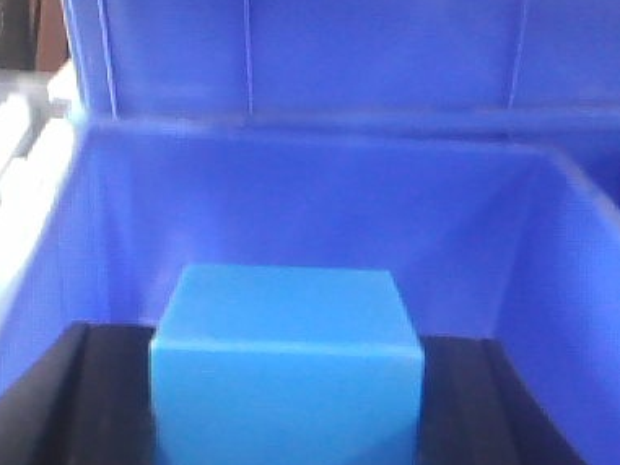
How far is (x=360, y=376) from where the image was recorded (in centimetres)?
10.4

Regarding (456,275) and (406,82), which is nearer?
(406,82)

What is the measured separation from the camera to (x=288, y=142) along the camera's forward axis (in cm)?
58.4

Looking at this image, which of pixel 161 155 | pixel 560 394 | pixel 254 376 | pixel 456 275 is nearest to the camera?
pixel 254 376

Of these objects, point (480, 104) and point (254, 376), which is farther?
point (480, 104)

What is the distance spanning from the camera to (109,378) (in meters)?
0.102

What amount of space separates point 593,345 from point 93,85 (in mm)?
375

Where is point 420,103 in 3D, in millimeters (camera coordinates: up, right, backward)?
(96, 82, -599)

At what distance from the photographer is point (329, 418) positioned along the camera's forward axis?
10.7 centimetres

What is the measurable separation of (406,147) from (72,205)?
241 millimetres

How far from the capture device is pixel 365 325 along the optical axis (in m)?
0.110

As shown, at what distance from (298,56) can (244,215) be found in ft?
0.412

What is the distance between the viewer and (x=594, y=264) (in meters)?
0.505

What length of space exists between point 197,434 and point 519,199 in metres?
0.530

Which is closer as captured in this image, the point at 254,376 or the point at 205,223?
the point at 254,376

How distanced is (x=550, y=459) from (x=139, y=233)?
0.542 metres

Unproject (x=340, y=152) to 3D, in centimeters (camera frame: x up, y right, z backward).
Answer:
(5.9, 2.3, -59.0)

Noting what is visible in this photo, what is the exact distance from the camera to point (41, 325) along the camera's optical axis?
1.388 feet

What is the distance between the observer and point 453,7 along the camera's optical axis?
0.565 meters

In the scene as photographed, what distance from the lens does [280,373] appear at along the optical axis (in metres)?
0.105

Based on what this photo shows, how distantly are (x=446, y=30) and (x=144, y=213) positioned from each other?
257 mm

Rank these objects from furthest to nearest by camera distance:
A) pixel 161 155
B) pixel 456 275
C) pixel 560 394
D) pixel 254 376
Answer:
pixel 456 275 → pixel 161 155 → pixel 560 394 → pixel 254 376

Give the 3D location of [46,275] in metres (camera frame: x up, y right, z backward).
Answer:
(-0.024, -0.143, -0.433)
